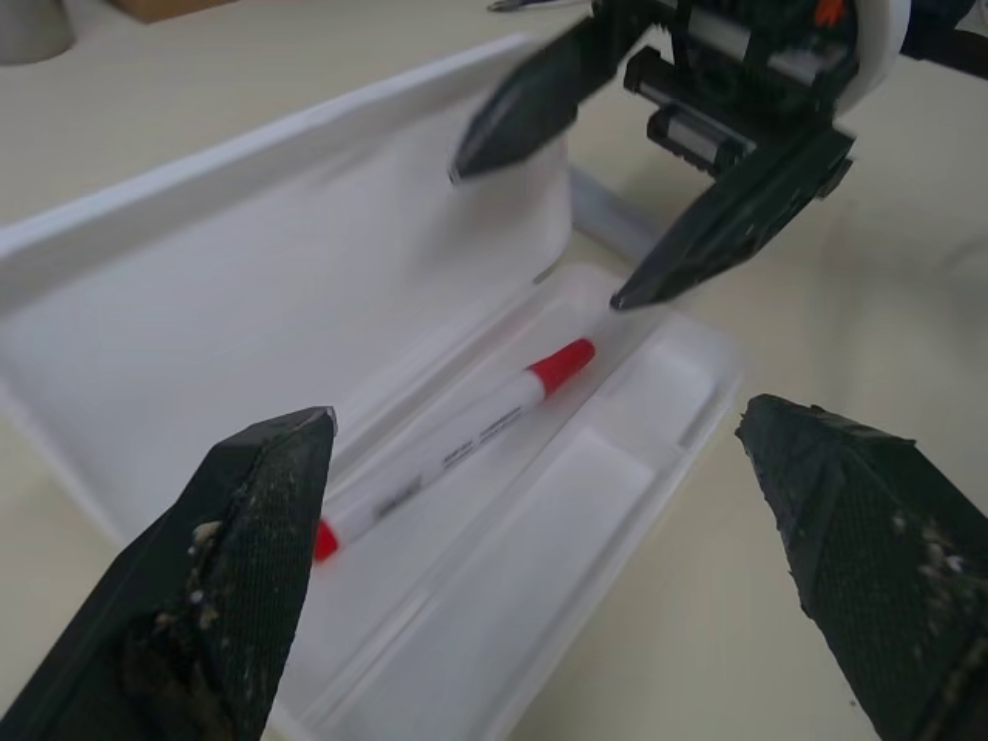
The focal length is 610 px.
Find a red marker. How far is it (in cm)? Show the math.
Pixel: (368, 500)
Edges: (436, 428), (460, 461)
Size in pixels = sqrt((460 - 436)^2 + (461 - 428)^2) = 41 px
Actual size: about 1.4 cm
Depth = focal length * actual size / size in pixels = 610 * 1.4 / 41 = 20.8 cm
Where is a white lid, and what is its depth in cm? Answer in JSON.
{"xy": [303, 209], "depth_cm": 16.4}
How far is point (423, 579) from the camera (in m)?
0.183
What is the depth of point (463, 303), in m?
0.244
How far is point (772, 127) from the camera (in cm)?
17.2
